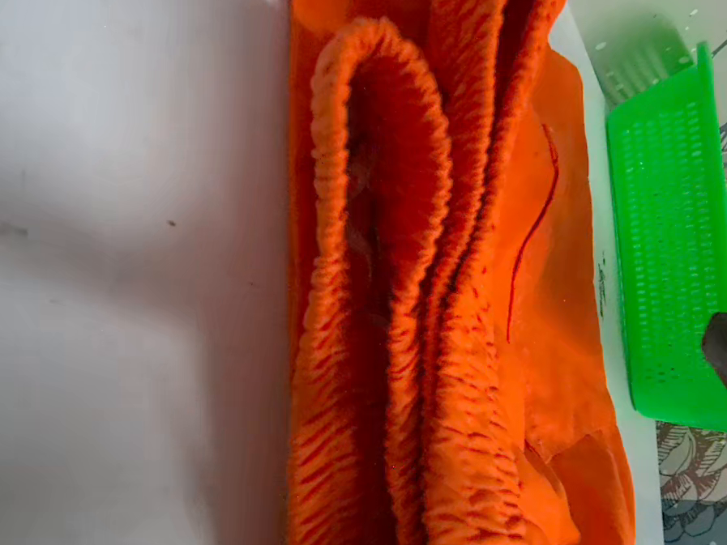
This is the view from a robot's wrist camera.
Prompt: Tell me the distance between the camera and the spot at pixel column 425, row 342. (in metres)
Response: 0.119 m.

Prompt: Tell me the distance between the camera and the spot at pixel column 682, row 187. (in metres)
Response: 0.504 m.

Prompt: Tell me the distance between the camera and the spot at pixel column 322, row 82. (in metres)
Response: 0.106 m.

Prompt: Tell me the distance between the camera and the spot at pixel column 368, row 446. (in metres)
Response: 0.118 m.

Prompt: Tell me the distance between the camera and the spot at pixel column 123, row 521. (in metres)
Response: 0.097 m.

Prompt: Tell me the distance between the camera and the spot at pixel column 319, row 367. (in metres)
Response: 0.115 m.

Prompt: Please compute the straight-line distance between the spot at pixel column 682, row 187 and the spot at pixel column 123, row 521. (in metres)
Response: 0.544 m.

